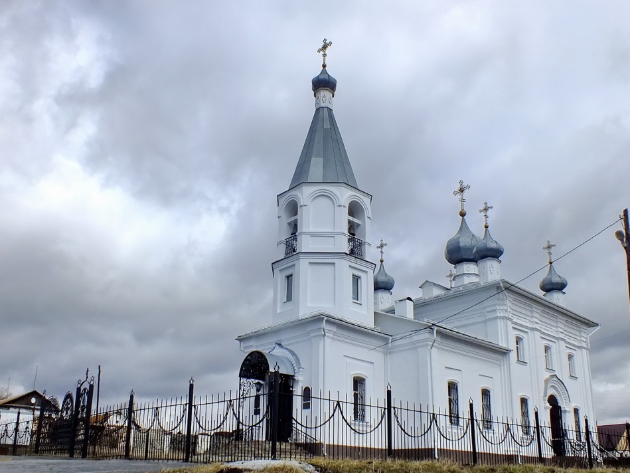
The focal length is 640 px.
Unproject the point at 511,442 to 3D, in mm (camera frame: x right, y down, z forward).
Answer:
(7057, 7377, 22914)

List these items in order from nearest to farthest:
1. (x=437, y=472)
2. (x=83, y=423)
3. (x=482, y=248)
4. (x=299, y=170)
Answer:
(x=437, y=472)
(x=83, y=423)
(x=299, y=170)
(x=482, y=248)

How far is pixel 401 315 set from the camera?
74.6 feet

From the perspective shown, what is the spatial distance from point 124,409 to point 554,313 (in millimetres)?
21060

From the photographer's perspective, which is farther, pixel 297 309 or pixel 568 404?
pixel 568 404

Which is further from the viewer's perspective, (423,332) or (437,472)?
(423,332)

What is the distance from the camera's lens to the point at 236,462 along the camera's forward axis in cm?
1002

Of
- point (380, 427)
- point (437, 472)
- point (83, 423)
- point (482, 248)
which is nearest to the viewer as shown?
point (437, 472)

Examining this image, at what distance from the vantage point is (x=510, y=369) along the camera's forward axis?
80.8 feet

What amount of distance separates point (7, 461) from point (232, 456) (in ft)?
14.4

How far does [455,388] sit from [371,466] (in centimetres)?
1204

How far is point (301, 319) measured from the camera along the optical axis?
2029cm

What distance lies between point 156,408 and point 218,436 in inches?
55.7

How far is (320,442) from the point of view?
1610 cm

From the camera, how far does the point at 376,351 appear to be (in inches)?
842

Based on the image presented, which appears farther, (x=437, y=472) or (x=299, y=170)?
(x=299, y=170)

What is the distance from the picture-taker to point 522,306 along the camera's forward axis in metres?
27.1

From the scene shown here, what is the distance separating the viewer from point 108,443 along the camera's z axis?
15762 mm

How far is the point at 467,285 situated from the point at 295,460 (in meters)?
19.9

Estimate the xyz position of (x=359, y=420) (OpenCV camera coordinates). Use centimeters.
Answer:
(136, 562, 1957)

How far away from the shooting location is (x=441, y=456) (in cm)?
1940

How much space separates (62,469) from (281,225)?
1399 centimetres

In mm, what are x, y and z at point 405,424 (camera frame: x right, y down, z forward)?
(2905, 5987, 20403)
